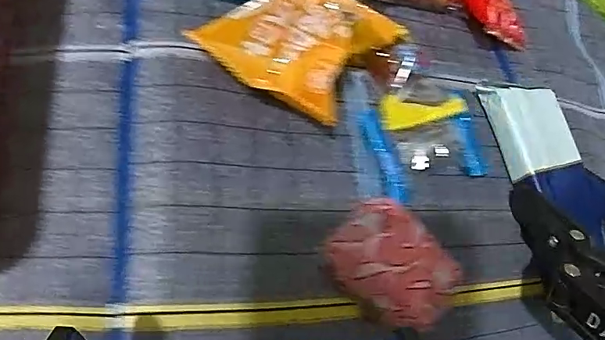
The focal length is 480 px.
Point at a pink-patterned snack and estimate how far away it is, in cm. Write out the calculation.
Location: (383, 256)
Endpoints: (360, 302), (427, 229)
Apparent size = √((427 − 360)² + (302 − 229)²) = 99 px
Physical size ≈ 3.5 cm
Depth = focal length × physical size / apparent size = 480 × 3.5 / 99 = 17.0 cm
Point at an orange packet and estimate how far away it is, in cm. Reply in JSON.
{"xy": [291, 37], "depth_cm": 18.1}
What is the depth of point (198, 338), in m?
0.163
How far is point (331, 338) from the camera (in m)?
0.174
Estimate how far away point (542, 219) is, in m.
0.183
